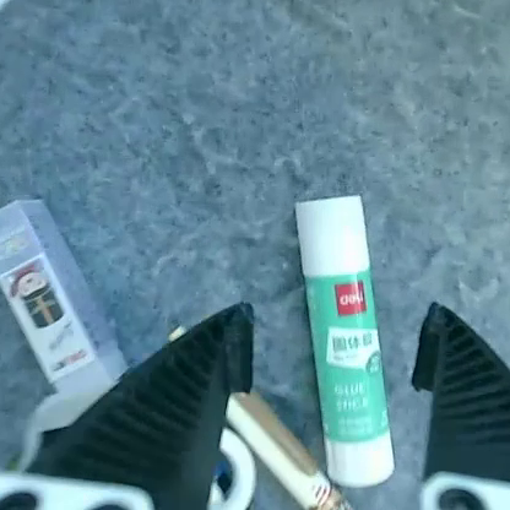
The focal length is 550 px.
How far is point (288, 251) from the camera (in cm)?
17.4
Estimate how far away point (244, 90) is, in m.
0.18
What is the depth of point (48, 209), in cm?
17.6
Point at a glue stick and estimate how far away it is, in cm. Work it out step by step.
Position in the image: (343, 338)
Edges: (313, 347), (377, 338)
Apparent span = √((377 - 313)² + (347 - 338)²) = 65 px
Physical span ≈ 1.9 cm
Distance = focal length · physical span / apparent span = 550 · 1.9 / 65 = 16.1 cm
